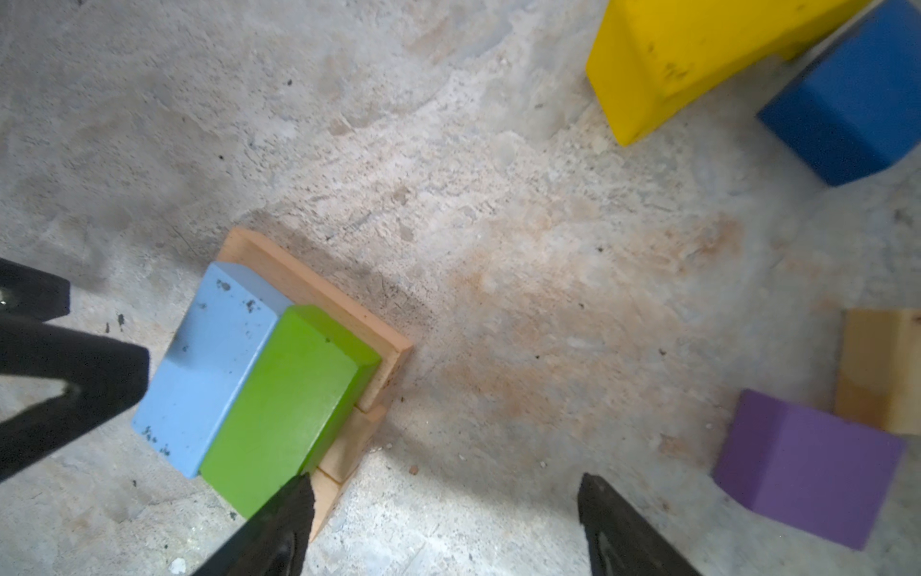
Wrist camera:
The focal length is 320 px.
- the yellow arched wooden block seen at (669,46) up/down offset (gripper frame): 0.106 m up.
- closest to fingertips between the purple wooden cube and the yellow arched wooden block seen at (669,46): The purple wooden cube.
